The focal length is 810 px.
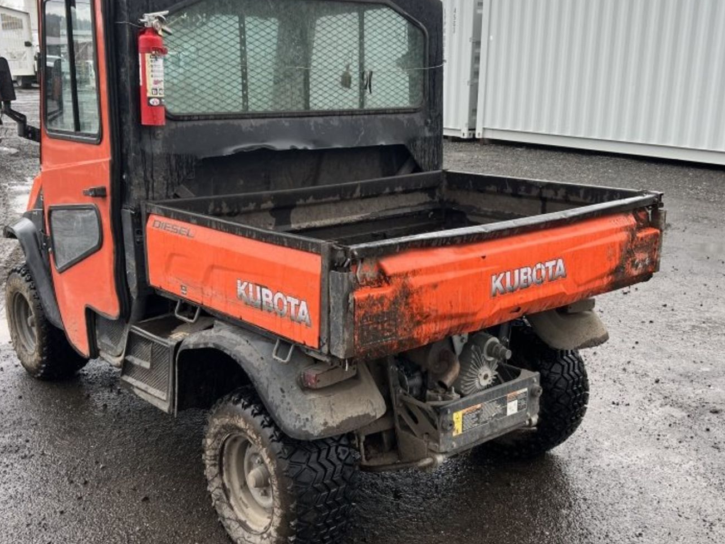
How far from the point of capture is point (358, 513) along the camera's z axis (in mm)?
3572

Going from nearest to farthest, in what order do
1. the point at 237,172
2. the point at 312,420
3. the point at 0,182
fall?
the point at 312,420 < the point at 237,172 < the point at 0,182

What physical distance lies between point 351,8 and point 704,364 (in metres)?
3.20

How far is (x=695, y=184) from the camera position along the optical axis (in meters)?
11.2

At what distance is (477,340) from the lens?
3202 mm

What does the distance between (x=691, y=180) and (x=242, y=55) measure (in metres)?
9.38

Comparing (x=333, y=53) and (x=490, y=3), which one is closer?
(x=333, y=53)

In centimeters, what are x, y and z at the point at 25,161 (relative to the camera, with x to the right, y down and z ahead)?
(-607, -199, 1451)

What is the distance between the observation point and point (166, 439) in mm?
4245

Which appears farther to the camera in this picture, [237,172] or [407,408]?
[237,172]

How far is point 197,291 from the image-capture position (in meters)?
3.11

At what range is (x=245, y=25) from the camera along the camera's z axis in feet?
11.9

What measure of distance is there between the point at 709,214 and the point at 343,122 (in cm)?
696

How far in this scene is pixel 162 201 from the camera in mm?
3452

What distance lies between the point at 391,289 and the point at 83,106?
201cm

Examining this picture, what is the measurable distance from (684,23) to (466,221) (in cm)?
913

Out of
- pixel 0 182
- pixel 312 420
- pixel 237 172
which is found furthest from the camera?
pixel 0 182

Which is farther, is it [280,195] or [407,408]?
[280,195]

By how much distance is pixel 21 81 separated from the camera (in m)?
6.69

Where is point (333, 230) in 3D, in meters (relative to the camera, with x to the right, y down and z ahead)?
(-0.15, -0.21, 4.06)

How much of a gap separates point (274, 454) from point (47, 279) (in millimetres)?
2181

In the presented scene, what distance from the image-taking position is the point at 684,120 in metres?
12.1

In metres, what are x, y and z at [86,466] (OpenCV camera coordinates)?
(-1.37, 0.96, 3.99)
